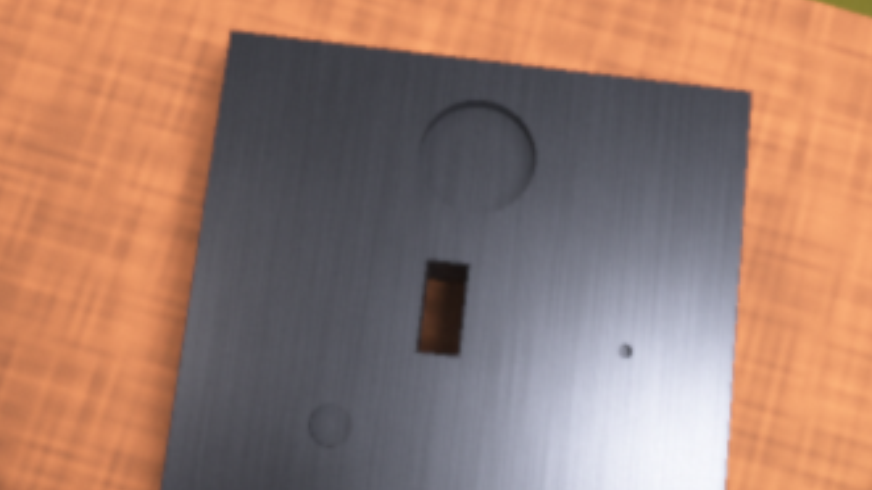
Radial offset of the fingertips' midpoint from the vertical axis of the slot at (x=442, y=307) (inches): 2 inches
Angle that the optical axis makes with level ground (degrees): 79°
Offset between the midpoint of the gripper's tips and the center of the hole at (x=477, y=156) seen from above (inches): 3 inches
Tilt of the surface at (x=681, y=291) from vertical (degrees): 90°
